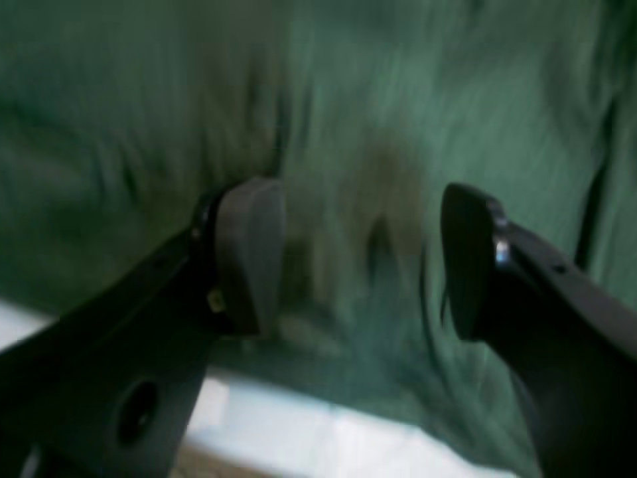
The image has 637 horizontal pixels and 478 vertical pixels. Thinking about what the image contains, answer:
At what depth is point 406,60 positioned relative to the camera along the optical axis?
0.163 meters

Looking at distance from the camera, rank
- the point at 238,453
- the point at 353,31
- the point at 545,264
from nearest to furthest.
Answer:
the point at 545,264, the point at 353,31, the point at 238,453

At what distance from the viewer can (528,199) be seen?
17.2cm

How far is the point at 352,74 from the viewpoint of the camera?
16.2 cm

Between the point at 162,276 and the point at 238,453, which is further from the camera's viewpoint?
the point at 238,453

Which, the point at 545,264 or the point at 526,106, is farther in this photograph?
the point at 526,106

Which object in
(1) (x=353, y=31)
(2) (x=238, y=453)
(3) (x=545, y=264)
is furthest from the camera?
(2) (x=238, y=453)

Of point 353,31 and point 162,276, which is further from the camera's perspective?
point 353,31

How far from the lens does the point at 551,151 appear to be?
16.8 centimetres

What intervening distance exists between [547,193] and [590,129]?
3.7 cm

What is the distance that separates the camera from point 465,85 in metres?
0.165

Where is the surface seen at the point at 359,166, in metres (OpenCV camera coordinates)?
(0.020, -0.033, 0.168)

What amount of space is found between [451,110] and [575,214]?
0.274ft

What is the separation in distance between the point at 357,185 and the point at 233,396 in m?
0.145

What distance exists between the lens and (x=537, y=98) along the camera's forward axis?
165 millimetres

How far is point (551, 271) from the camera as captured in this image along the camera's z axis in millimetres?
68

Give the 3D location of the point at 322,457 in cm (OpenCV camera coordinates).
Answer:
(0.3, 13.6, 22.6)

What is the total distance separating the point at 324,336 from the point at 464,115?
0.136 metres

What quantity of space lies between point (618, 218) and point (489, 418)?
133 millimetres

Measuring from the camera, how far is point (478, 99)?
0.543ft

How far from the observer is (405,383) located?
0.206m

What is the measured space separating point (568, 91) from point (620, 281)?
0.333 feet

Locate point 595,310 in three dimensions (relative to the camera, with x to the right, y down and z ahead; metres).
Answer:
(0.048, 0.012, 0.058)
